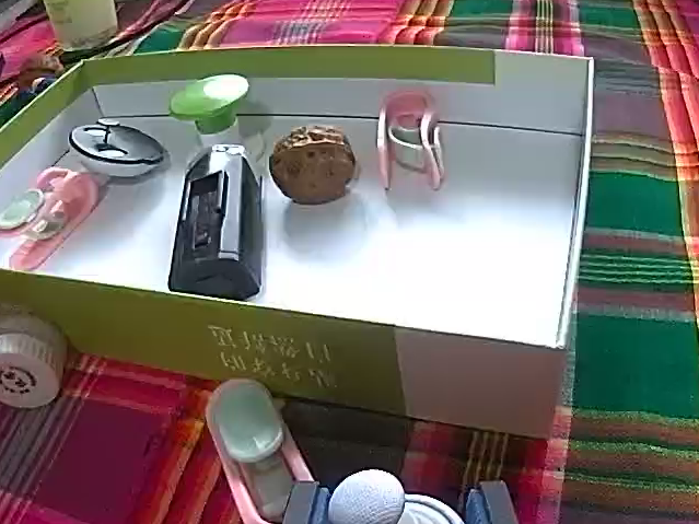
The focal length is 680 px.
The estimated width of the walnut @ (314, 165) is 2.9 centimeters.
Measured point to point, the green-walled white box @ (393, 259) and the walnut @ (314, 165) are 4.4 centimeters apart.
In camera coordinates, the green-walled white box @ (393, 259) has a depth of 21.6 centimeters.
